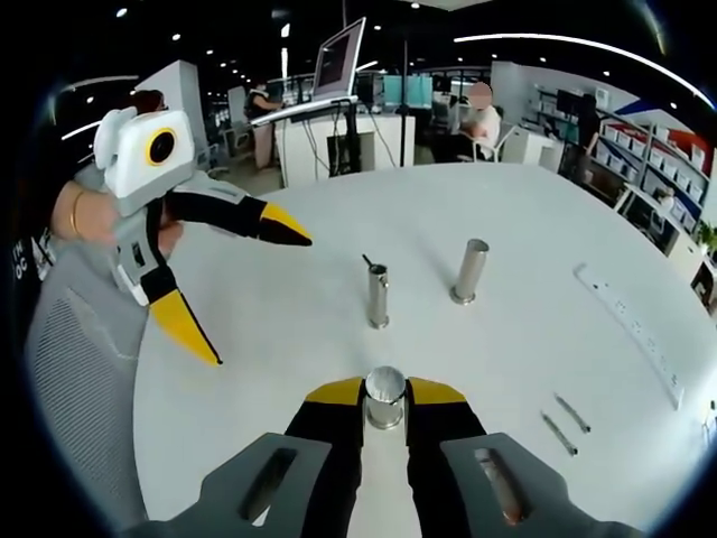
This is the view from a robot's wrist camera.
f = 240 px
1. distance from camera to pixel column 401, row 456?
About 12.4 cm.
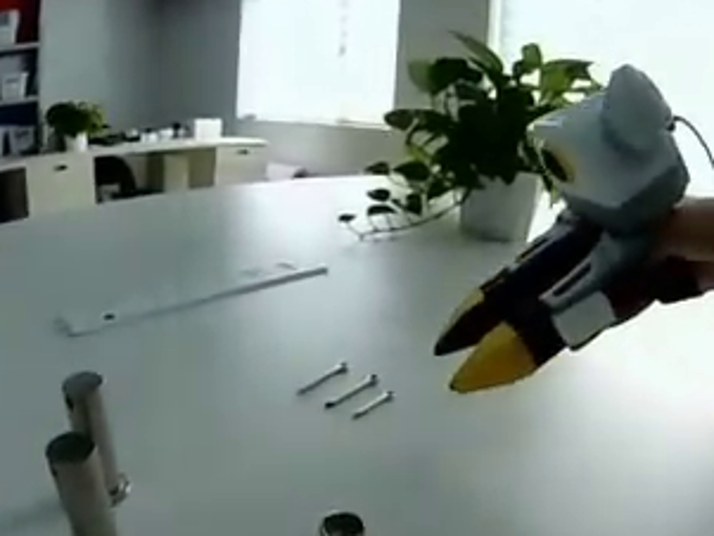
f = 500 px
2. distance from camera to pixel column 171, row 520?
About 19.6 cm.
